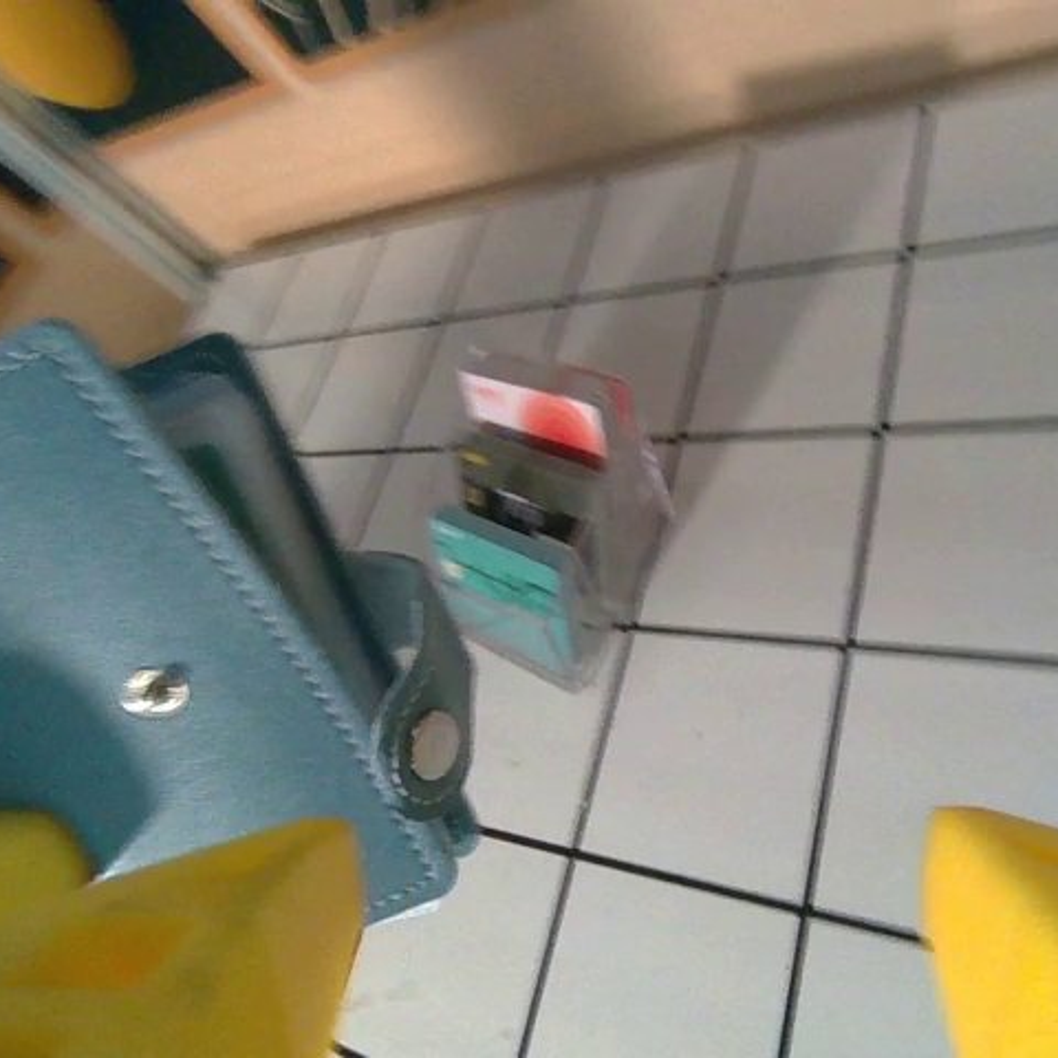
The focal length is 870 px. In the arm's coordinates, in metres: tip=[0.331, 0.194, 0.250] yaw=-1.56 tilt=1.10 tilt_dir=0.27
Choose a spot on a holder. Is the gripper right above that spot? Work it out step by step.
Holder: at (111, 574)
Going straight down, the gripper lands at: (973, 1016)
Error right in the picture ≈ -0.067 m
Error up in the picture ≈ 0.040 m
Picture right, in the arm's axes = (cos(yaw), sin(yaw)) = (cos(-1.56), sin(-1.56)) = (0.011, -1.000)
Picture up, in the arm's axes = (-sin(yaw), cos(yaw)) = (1.000, 0.011)
Move = error right × picture right + error up × picture up = -0.067 × (0.011, -1.000) + 0.040 × (1.000, 0.011) = (0.039, 0.067) m
Goal = tip + move = (0.331, 0.194) + (0.039, 0.067) = (0.370, 0.261) m
Length of the move = √(0.039² + 0.067²) = 0.078 m
Lined up (within 0.02 m)? 0.078 ≥ 0.02, so no
